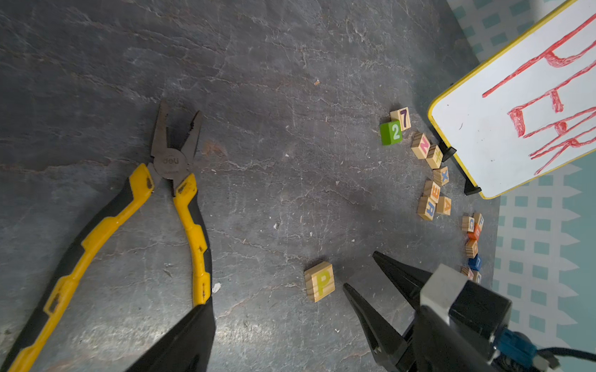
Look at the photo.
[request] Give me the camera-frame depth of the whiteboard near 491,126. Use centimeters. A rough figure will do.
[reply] ~39cm.
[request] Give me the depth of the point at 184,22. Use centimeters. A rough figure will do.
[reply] ~19cm.
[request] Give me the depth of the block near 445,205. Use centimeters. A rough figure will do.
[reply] ~43cm.
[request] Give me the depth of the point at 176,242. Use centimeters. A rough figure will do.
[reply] ~19cm.
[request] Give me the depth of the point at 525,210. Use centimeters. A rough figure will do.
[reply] ~65cm.
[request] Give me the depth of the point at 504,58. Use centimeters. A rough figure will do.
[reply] ~31cm.
